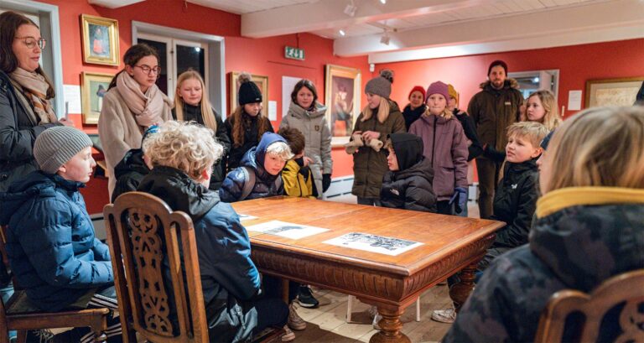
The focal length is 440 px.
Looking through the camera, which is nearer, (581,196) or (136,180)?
(581,196)

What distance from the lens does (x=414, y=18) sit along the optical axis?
19.4ft

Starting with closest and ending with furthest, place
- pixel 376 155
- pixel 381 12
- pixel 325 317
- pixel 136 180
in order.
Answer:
pixel 136 180, pixel 325 317, pixel 376 155, pixel 381 12

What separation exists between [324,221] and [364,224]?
0.67 ft

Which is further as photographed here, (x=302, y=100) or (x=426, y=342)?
(x=302, y=100)

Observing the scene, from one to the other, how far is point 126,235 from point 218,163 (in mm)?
1902

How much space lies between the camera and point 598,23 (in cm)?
513

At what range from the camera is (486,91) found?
4270 mm

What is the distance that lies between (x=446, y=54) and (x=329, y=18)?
9.38 feet

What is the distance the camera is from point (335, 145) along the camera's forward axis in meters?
7.30

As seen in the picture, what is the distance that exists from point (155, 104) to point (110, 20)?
200 cm

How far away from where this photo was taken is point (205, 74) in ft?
18.2

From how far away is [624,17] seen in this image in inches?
195

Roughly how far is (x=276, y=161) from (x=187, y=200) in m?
1.42

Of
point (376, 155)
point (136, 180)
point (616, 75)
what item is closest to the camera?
point (136, 180)

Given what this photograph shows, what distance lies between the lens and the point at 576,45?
616cm

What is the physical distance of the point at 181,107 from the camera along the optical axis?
3221 mm

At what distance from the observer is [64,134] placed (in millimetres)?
1883

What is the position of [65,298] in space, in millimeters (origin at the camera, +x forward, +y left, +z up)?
(1725, 1003, -496)

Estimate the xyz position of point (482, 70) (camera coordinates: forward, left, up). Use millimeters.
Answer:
(6988, -2548, 1597)

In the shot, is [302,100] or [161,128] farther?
[302,100]

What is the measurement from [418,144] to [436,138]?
1.84ft

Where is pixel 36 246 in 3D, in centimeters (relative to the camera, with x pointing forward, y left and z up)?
(165, 107, -28)
